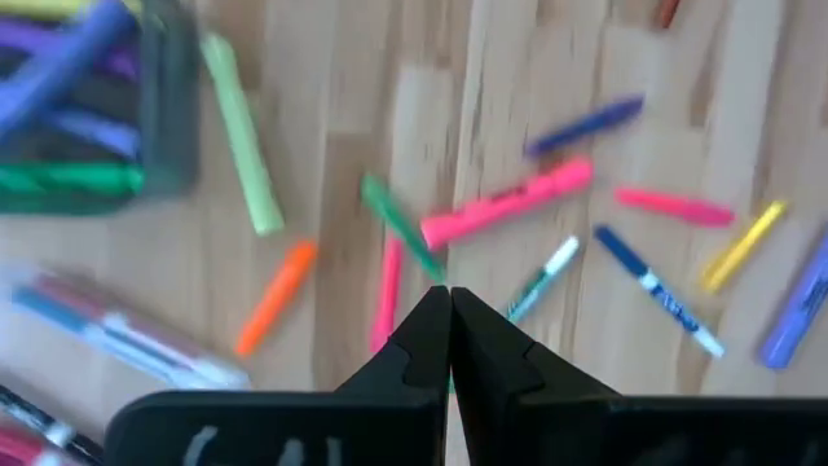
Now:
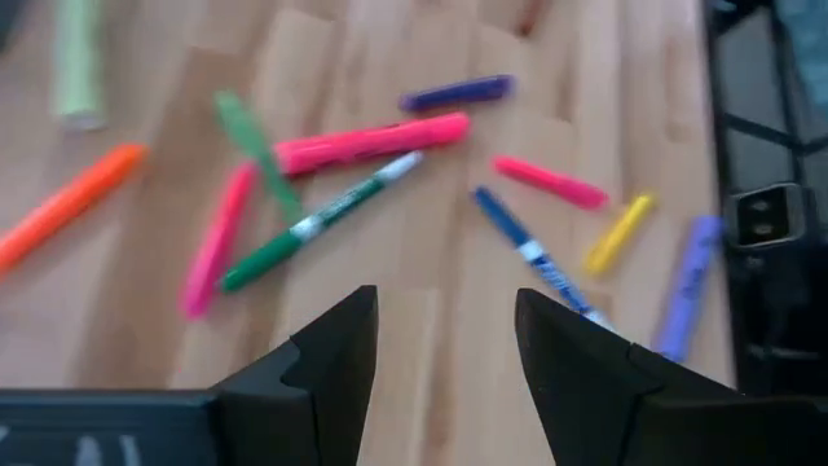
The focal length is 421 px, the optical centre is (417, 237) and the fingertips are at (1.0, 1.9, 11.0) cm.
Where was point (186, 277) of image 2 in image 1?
[366, 341]
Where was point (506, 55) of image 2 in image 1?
[636, 59]
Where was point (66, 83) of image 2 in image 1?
[253, 207]
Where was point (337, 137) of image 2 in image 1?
[469, 212]
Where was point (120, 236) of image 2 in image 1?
[316, 314]
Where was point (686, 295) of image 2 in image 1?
[801, 308]
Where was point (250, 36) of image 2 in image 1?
[378, 106]
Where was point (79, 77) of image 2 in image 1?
[260, 199]
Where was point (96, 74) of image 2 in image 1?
[270, 190]
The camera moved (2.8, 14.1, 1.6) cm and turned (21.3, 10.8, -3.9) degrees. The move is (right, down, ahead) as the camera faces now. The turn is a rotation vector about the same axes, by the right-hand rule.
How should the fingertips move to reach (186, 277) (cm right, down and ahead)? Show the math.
Same point in image 1: (366, 341)
Lens distortion: small
Without the rotation = (366, 341) rotated by (-21.3, -10.8, 3.9) degrees = (248, 537)
Parallax in y = 537 − 277 = 260 px
Pixels from centre = 537 − 237 = 300 px
Depth = (focal length × move down − pixels from centre × move ahead) ÷ parallax = (421 × 14.1 − 300 × 1.6) ÷ 260 = (5936.1 − 480) ÷ 260 = 5456.1 ÷ 260 = 21.0 cm
Right of the camera = (x − centre x) × depth ÷ focal length = (186 − 417) × 21.0 ÷ 421 = -11.5 cm
Down from the camera = (y − centre y) × depth ÷ focal length = (277 − 237) × 21.0 ÷ 421 = 2.0 cm
From the fingertips = (right, down, depth) − fingertips = (-11.5, 2.0, 21.0) − (1.0, 1.9, 11.0) = (-12.5, 0.1, 10.0) cm
Is that point where the fingertips would close? no
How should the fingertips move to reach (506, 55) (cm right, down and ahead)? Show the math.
Same point in image 1: (636, 59)
Lens distortion: small
Without the rotation = (636, 59) rotated by (-21.3, -10.8, 3.9) degrees = (536, 242)
Parallax in y = 242 − 55 = 187 px
Pixels from centre = 242 − 237 = 5 px
Depth = (focal length × move down − pixels from centre × move ahead) ÷ parallax = (421 × 14.1 − 5 × 1.6) ÷ 187 = (5936.1 − 8) ÷ 187 = 5928.1 ÷ 187 = 31.7 cm
Right of the camera ≈ 6.8 cm
Down from the camera ≈ -13.9 cm
From the fingertips = (right, down, depth) − fingertips = (6.8, -13.9, 31.7) − (1.0, 1.9, 11.0) = (5.8, -15.8, 20.7) cm
Is that point where the fingertips would close? no
